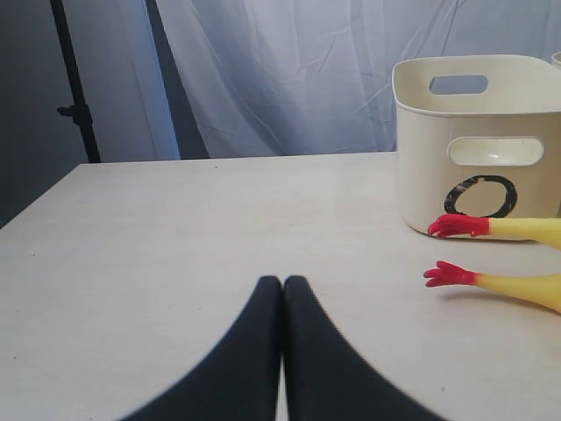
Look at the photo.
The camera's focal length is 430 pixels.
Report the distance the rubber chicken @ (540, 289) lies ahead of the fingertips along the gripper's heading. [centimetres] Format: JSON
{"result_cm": 19.9}
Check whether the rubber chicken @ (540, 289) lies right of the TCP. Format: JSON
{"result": true}
